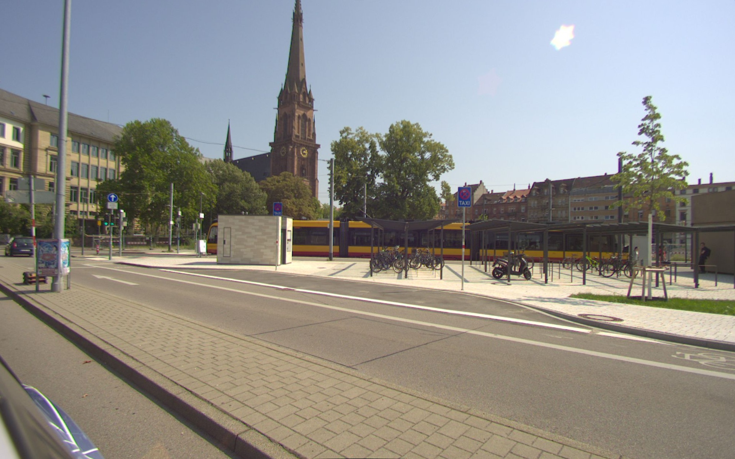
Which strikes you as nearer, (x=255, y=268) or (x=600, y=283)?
(x=600, y=283)

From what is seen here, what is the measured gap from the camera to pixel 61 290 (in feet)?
30.7

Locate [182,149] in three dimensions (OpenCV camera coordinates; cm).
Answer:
(-3022, -1290, 6432)

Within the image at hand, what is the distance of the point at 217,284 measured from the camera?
42.8 ft

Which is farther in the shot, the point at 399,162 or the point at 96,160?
the point at 96,160

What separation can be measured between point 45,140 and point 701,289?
273 feet

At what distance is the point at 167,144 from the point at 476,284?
6169 cm

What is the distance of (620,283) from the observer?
1609 centimetres

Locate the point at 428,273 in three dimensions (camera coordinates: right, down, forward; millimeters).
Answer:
(3293, 2185, 18917)

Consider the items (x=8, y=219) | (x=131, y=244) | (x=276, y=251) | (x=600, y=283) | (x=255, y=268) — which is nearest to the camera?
(x=600, y=283)

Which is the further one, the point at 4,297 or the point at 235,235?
the point at 235,235

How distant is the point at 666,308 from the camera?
959 centimetres

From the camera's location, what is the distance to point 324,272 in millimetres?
18633

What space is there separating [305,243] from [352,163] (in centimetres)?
3150

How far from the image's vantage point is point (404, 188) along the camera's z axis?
60.9 meters

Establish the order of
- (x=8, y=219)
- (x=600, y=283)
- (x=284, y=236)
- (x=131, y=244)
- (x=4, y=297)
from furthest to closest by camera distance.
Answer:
1. (x=8, y=219)
2. (x=131, y=244)
3. (x=284, y=236)
4. (x=600, y=283)
5. (x=4, y=297)

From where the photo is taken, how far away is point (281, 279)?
14740 millimetres

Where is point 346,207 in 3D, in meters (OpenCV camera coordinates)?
(-2.53, -3.22, 62.49)

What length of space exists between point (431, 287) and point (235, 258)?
13.5 meters

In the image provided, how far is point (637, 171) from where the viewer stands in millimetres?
11189

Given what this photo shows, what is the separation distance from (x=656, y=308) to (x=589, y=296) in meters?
2.32

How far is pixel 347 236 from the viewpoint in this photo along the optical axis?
109 ft

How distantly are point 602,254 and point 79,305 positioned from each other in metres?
34.0
